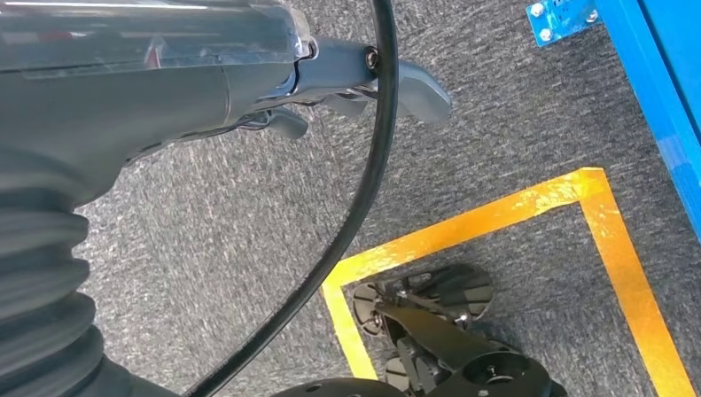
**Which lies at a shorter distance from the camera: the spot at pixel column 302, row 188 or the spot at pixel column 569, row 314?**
spot at pixel column 569, row 314

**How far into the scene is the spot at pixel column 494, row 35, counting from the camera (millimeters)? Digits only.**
631

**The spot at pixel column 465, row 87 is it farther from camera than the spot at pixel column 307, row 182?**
no

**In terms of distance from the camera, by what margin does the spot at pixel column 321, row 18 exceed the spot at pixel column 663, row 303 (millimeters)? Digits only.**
132

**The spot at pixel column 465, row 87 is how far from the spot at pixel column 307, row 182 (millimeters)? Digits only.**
336

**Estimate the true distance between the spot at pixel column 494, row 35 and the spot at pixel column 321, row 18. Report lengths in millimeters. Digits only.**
313

